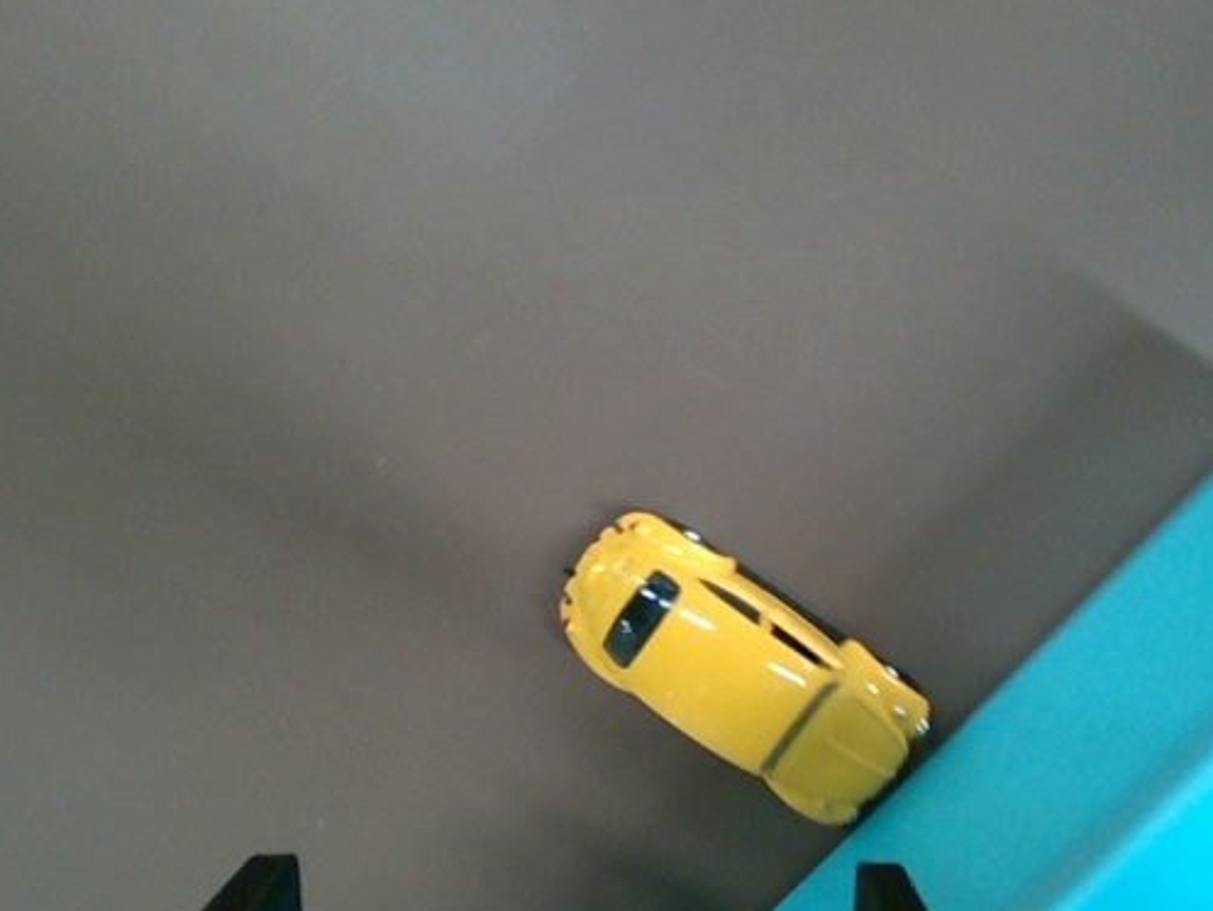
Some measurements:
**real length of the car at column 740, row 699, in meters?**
0.107 meters

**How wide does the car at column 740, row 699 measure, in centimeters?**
4.5 centimeters

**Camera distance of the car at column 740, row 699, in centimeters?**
24.6 centimeters

